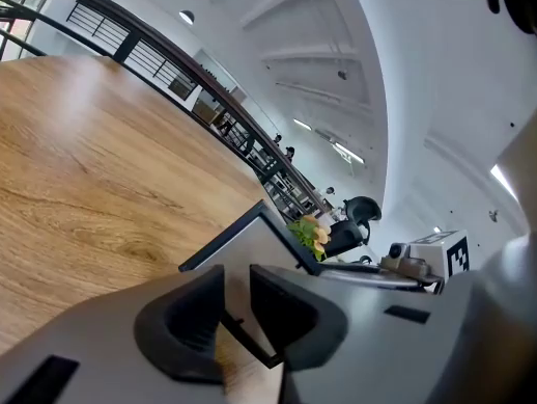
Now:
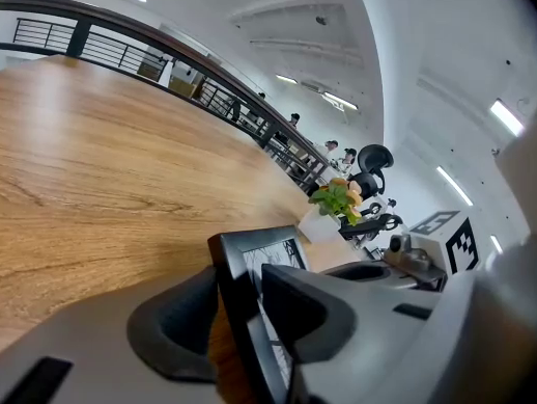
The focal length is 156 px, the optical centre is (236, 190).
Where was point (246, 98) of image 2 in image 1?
[257, 135]
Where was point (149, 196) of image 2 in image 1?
[157, 192]
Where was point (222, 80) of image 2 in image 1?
[239, 116]
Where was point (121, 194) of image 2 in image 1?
[138, 184]
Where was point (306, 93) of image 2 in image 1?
[318, 141]
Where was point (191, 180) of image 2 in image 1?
[188, 190]
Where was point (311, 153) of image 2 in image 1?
[311, 197]
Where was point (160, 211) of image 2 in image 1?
[160, 203]
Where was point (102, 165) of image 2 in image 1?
[129, 161]
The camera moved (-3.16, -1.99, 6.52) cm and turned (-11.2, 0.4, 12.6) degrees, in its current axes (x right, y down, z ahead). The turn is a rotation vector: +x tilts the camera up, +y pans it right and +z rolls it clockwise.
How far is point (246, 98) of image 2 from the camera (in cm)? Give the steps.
Same point in image 1: (257, 135)
Lens distortion: too large to triangulate
Estimated depth ≈ 85.6 cm
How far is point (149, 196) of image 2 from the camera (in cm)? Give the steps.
Same point in image 1: (157, 192)
Lens distortion: too large to triangulate
Estimated depth ≈ 15.0 cm
